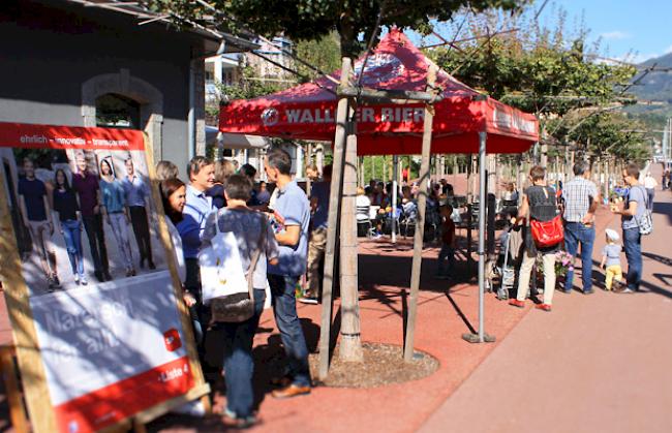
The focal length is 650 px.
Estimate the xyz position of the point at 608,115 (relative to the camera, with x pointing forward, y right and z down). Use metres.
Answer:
(23.14, 9.74, -3.62)

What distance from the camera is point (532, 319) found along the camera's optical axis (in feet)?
24.7

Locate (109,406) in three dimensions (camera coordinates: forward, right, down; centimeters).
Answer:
(375, -132, 110)

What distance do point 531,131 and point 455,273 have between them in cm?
311

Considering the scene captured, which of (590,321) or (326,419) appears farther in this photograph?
(590,321)

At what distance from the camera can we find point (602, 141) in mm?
31250

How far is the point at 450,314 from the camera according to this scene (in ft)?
25.4

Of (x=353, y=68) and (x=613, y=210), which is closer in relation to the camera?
(x=353, y=68)

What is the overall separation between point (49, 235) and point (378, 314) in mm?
4631

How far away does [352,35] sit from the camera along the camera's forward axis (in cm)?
563

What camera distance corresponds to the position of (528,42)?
13977 mm

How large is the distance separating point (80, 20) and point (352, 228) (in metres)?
6.85

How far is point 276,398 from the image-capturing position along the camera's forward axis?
479cm

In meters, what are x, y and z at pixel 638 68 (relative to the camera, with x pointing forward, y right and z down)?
(12.61, 5.89, -2.88)

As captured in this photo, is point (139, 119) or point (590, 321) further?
point (139, 119)

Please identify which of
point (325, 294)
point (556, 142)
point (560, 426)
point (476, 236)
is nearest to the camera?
point (560, 426)

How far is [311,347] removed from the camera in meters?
6.22

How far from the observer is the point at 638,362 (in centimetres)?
589

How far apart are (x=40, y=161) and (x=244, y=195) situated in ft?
4.19

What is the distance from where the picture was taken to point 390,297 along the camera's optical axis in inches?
345

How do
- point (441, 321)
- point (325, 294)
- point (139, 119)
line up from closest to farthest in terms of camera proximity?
point (325, 294)
point (441, 321)
point (139, 119)

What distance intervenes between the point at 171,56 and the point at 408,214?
7403 mm

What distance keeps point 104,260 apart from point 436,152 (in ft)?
22.6
